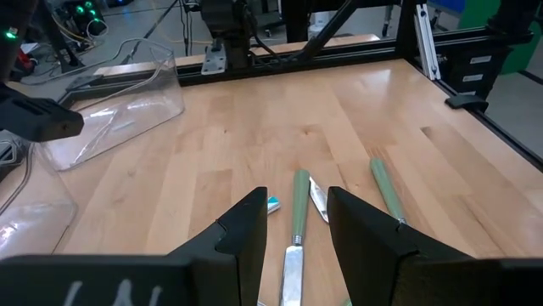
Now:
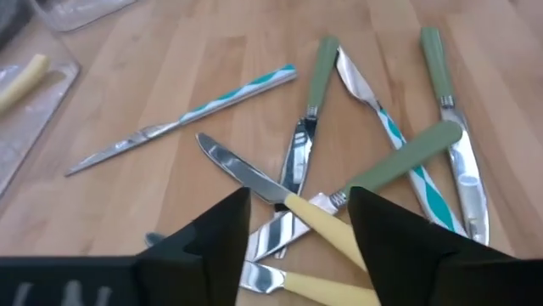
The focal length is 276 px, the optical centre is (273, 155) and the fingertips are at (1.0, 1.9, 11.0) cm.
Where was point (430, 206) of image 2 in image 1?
out of view
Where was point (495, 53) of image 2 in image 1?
[427, 179]
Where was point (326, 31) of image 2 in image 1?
[297, 164]
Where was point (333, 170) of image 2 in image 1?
[323, 292]
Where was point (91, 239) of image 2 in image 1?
out of view
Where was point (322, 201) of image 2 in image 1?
out of view
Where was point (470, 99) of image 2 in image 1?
[418, 220]
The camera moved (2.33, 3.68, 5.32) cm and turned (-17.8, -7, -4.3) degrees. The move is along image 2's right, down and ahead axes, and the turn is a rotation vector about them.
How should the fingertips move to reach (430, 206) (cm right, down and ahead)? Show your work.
Match in image 1: out of view, so can't triangulate
Estimated depth: about 17.4 cm
Right of the camera = (x - centre x) * depth / focal length = (430 - 273) * 17.4 / 276 = 9.9 cm
Down from the camera = (y - centre y) * depth / focal length = (206 - 155) * 17.4 / 276 = 3.2 cm
Offset = (right, down, depth) - fingertips = (9.9, 3.2, 17.4) - (1.0, 1.9, 11.0) = (8.9, 1.3, 6.4) cm
Is that point where the fingertips would close? no
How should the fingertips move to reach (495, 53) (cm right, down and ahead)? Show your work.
Match in image 1: (427, 179)
Lens distortion: small
With the camera's turn undone = (427, 179) rotated by (17.8, 7, 4.3) degrees = (479, 105)
Parallax in y = 105 - 53 = 52 px
Pixels from centre = 105 - 155 = -50 px
Depth = (focal length * move down - pixels from centre * move ahead) / parallax = (276 * 3.68 - (-50) * 5.32) / 52 = (1015.68 - (-266)) / 52 = 1281.68 / 52 = 24.6 cm
Right of the camera: about 20.0 cm
Down from the camera: about -9.2 cm
Offset = (right, down, depth) - fingertips = (20.0, -9.2, 24.6) - (1.0, 1.9, 11.0) = (19.0, -11.1, 13.6) cm
Is that point where the fingertips would close? no
